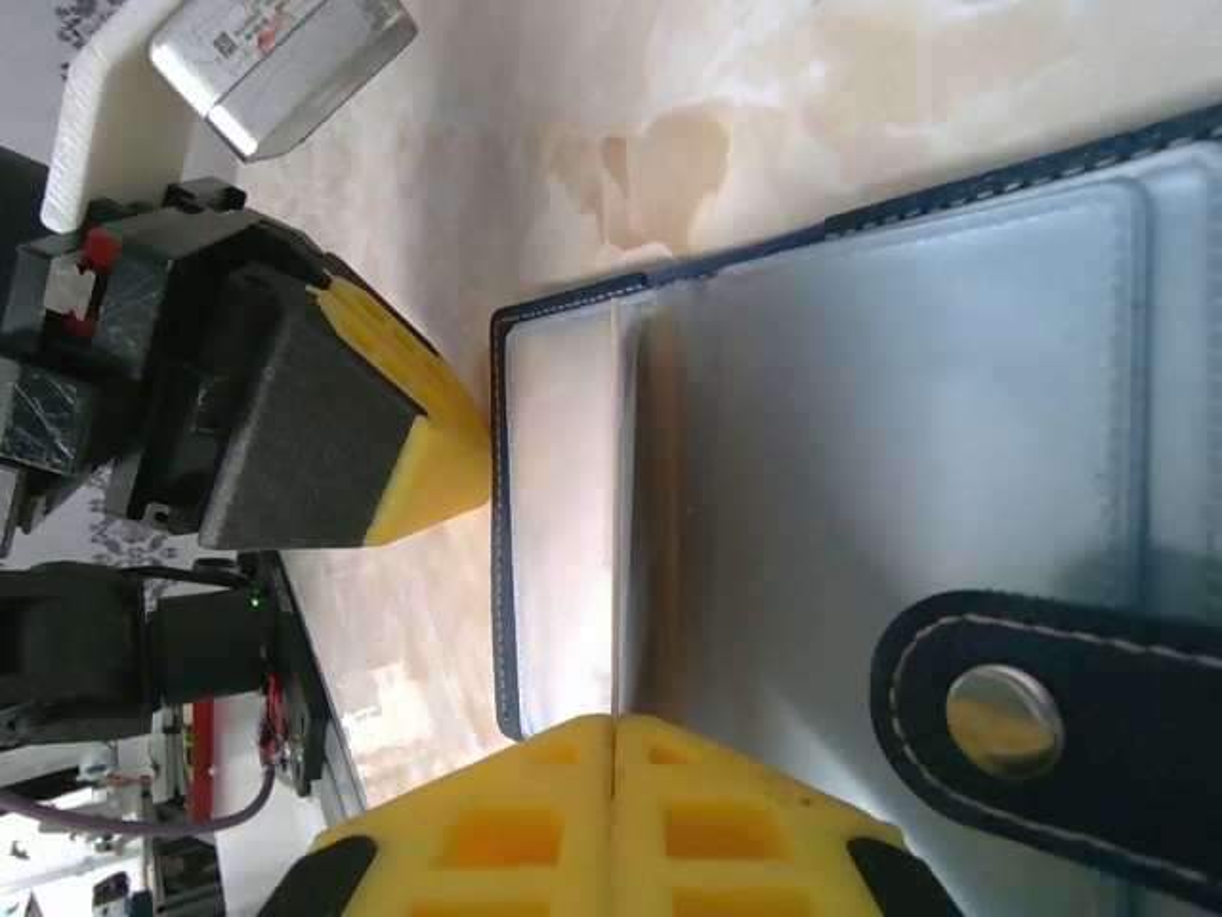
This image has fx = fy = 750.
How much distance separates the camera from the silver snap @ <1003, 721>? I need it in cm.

7.7 cm

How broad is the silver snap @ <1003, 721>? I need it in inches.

0.4 in

